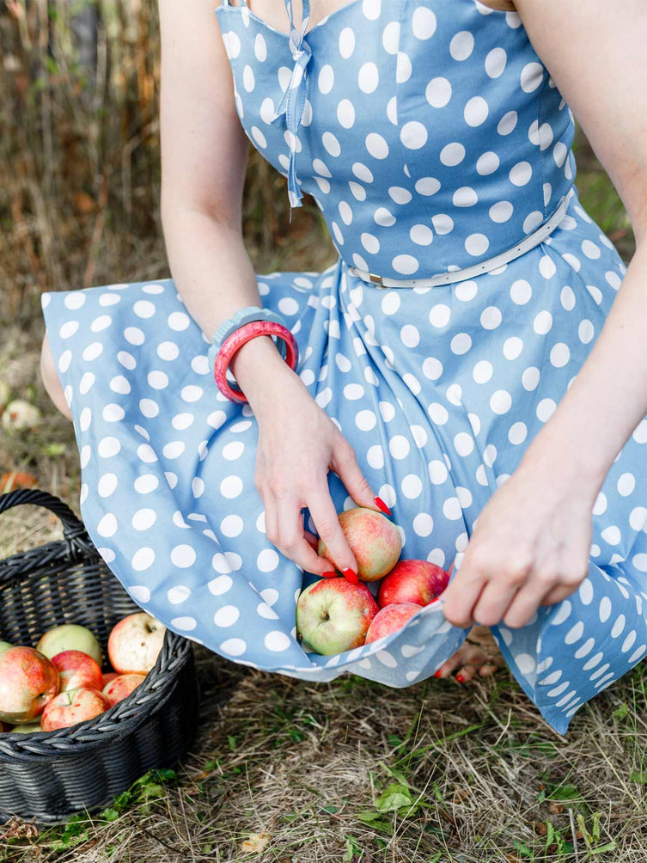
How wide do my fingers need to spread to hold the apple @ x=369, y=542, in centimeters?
~6.0 centimeters

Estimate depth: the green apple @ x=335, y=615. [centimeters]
~100.5 centimeters

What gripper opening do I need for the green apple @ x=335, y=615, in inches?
~2.7 inches

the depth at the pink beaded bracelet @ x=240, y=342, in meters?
~1.100 meters

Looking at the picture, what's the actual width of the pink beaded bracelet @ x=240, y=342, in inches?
~3.1 inches

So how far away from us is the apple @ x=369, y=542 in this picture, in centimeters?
~101.7 centimeters

